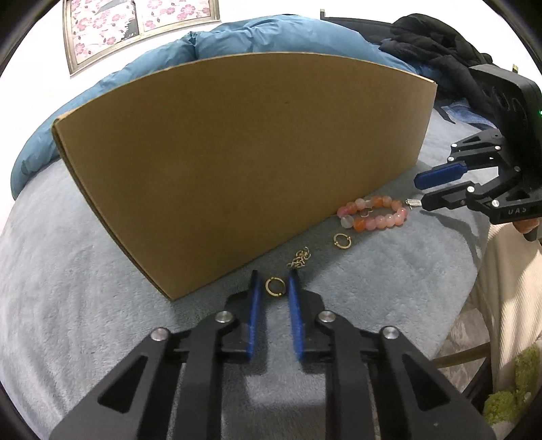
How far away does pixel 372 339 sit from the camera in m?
0.068

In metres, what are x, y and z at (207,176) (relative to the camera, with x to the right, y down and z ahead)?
(-0.024, -0.020, 0.074)

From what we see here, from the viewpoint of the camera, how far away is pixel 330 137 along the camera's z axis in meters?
0.095

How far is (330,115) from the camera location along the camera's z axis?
3.35 inches

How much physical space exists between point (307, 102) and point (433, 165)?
249mm

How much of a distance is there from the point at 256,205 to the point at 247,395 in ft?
0.302

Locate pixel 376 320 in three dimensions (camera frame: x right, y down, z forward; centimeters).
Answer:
(5.7, 5.0, 9.5)

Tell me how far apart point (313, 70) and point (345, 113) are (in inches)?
1.31

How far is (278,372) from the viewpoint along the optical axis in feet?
0.267

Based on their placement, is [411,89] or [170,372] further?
[411,89]

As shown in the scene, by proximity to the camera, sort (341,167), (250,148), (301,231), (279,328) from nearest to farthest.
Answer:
(250,148)
(279,328)
(341,167)
(301,231)

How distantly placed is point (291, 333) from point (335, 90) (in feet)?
0.388

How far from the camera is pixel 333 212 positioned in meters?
0.148

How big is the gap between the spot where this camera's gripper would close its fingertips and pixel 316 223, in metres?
0.051

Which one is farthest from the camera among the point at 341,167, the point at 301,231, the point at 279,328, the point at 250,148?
the point at 301,231

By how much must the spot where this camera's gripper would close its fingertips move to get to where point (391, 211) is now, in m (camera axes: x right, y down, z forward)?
(0.100, -0.050, 0.022)

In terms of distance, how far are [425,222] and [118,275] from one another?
24.7 cm

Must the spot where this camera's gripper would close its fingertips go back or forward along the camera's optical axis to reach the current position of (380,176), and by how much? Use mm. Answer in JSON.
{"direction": "forward", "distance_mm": 30}

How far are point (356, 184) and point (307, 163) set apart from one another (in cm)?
6.1

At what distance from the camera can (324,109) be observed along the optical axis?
8.1cm

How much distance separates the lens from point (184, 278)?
0.102m

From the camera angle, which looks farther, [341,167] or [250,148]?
[341,167]

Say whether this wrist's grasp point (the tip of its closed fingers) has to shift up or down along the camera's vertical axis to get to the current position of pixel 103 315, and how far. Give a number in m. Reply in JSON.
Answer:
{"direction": "down", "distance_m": 0.023}

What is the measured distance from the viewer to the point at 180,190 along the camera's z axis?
0.232 ft

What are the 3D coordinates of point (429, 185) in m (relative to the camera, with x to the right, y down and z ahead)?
(0.152, -0.041, 0.155)

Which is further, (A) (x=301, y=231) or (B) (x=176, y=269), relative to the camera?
(A) (x=301, y=231)

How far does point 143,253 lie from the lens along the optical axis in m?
0.078
